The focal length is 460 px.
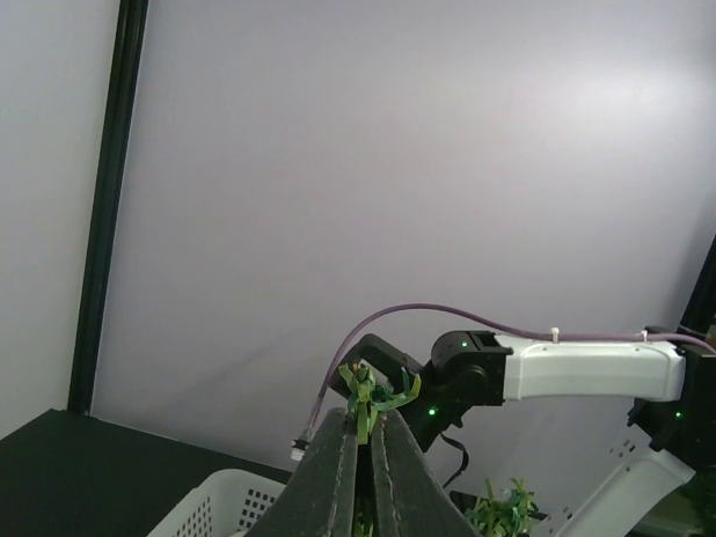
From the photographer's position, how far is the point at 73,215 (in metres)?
0.742

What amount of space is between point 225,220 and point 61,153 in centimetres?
25.6

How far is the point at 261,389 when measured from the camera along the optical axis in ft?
2.772

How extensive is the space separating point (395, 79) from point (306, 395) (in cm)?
57.0

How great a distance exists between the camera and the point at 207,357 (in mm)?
843

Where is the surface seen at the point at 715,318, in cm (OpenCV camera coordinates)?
(59.0, 8.3, 73.4)

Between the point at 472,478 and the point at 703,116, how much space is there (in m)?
0.728

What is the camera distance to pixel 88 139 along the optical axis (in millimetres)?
732

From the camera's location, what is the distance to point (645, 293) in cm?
75.7

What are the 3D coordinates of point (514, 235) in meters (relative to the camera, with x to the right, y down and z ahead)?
(0.263, -0.055, 0.759)

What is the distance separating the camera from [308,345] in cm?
82.3

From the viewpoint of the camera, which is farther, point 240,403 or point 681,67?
point 240,403

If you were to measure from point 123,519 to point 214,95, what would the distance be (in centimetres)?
65.3

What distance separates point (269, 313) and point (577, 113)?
612mm

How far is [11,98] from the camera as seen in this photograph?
577mm

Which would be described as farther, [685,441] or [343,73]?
[343,73]

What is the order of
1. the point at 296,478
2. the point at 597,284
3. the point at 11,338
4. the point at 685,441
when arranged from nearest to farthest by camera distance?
1. the point at 296,478
2. the point at 685,441
3. the point at 11,338
4. the point at 597,284

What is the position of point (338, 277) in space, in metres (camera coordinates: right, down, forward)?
(-0.033, 0.015, 0.796)

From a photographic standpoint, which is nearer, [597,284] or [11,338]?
[11,338]

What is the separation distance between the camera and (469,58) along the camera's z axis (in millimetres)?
720

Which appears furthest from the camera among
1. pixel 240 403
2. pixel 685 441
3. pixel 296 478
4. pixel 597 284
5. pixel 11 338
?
pixel 240 403

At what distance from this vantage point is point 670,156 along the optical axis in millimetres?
719

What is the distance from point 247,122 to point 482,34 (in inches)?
15.87
